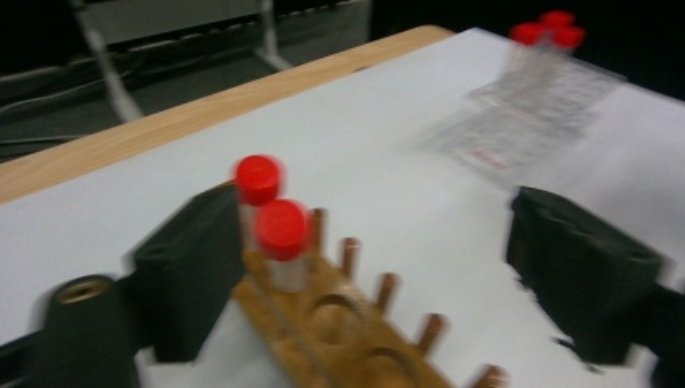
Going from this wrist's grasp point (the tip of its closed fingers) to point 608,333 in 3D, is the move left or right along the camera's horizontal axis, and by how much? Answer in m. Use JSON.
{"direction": "right", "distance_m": 0.041}

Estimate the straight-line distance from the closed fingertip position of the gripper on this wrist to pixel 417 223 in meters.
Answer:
0.198

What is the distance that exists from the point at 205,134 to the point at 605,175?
420 mm

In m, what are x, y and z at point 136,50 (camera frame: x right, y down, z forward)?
(-1.085, -0.757, 1.834)

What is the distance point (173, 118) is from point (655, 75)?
988mm

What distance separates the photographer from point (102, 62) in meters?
1.379

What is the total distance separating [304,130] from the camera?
0.393 meters

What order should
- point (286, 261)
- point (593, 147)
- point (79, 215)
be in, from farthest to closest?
1. point (593, 147)
2. point (79, 215)
3. point (286, 261)

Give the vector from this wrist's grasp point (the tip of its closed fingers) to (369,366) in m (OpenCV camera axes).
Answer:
(0.001, 0.060, 0.025)

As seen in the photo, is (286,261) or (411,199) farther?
(411,199)

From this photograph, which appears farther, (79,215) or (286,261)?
(79,215)

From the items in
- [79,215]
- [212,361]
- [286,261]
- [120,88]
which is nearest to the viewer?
[286,261]

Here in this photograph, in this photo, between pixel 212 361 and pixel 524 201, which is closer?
pixel 524 201

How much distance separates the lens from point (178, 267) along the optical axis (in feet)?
0.203

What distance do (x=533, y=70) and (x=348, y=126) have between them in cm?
19.3

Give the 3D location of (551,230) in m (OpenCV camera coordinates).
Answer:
(0.045, 0.008, 0.076)

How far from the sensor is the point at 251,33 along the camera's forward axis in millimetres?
2122

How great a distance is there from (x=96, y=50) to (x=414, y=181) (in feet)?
5.033

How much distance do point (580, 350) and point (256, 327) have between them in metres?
0.199

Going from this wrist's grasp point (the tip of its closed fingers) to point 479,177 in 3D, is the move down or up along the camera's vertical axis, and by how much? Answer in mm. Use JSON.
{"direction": "up", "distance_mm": 25}

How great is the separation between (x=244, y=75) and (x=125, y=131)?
1.456m

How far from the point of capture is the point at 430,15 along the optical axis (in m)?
1.317

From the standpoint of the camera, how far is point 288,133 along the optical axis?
15.21 inches

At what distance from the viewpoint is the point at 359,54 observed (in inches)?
23.06

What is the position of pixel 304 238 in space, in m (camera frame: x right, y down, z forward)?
(-0.014, 0.016, 0.125)

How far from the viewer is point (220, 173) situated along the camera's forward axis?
337 mm

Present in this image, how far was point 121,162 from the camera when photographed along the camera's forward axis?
34.1 centimetres
